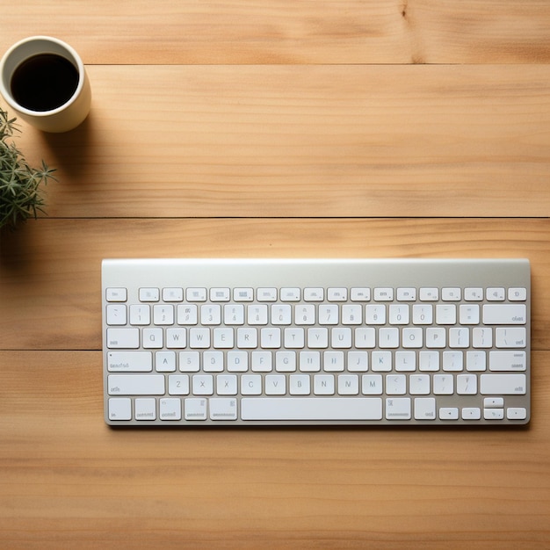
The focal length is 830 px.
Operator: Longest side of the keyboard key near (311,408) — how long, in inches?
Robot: Approximately 3.6 in
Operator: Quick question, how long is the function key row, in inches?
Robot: Approximately 10.8 in
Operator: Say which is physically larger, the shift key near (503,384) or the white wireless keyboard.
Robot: The white wireless keyboard
